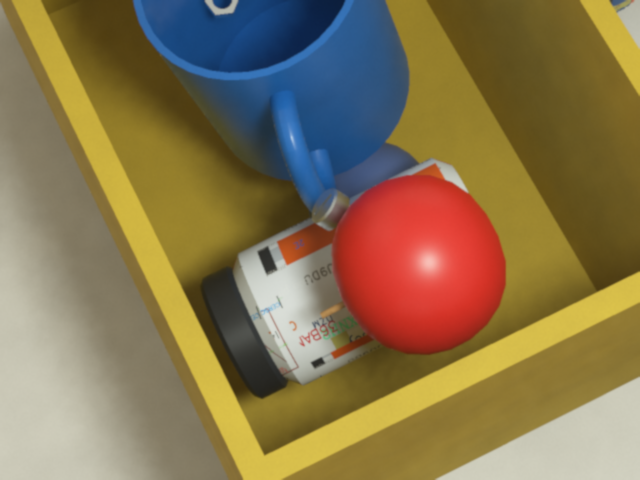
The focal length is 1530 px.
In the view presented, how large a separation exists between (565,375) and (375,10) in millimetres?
161

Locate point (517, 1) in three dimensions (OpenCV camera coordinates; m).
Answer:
(0.082, -0.099, 0.635)

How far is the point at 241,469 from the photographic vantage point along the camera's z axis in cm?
51.2

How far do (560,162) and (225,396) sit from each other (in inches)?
8.87

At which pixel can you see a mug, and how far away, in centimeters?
(312, 86), 58.6 centimeters

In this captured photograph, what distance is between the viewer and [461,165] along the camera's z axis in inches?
28.71

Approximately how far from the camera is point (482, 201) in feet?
2.372

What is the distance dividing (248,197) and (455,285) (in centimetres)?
21.2

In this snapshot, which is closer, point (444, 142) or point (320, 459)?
point (320, 459)

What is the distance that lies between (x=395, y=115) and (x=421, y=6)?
0.381 feet

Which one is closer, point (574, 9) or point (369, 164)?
point (574, 9)

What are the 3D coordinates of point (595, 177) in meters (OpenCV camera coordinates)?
(0.116, -0.026, 0.641)

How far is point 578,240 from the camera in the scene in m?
0.700

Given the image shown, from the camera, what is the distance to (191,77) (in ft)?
1.905

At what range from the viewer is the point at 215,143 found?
734 millimetres

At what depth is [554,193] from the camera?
0.703 metres

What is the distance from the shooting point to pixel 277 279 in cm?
61.3

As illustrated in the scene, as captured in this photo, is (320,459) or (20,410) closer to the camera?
(320,459)
